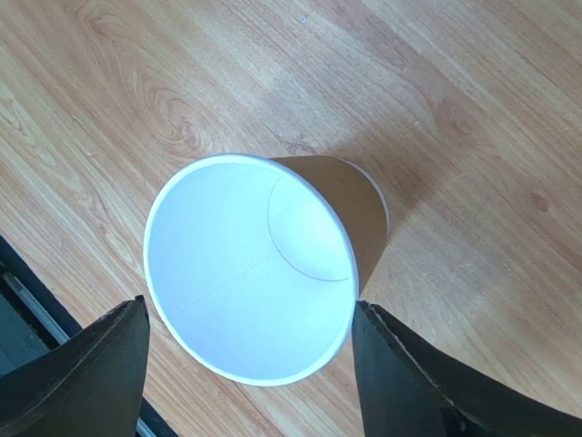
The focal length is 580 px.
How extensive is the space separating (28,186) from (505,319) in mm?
302

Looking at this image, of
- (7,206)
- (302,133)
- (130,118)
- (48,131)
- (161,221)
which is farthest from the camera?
(7,206)

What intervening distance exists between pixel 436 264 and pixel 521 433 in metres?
0.214

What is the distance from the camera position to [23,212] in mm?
387

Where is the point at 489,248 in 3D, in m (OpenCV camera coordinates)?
(0.088, 0.014, 0.266)

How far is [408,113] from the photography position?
0.877 feet

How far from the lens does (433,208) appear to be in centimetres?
27.2

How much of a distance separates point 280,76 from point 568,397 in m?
0.199

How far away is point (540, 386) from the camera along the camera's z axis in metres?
0.270

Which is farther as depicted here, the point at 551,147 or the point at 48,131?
the point at 48,131

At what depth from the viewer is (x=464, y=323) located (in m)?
0.279

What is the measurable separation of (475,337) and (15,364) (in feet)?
1.106

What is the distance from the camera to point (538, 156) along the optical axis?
249 mm

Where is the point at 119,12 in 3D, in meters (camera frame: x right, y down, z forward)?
(-0.094, -0.113, 0.318)

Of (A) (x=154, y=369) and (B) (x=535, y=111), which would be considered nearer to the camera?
(B) (x=535, y=111)

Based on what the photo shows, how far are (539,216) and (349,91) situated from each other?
100 mm

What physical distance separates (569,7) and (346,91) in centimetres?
9.4

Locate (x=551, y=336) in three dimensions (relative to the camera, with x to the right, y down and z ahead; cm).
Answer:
(11.5, 5.2, 26.3)

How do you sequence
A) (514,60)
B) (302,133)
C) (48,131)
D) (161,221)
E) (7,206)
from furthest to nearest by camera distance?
(7,206), (48,131), (302,133), (514,60), (161,221)

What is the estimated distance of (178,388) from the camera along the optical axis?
0.365 metres

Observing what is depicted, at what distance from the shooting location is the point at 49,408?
0.258 ft

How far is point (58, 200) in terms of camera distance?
0.371 m
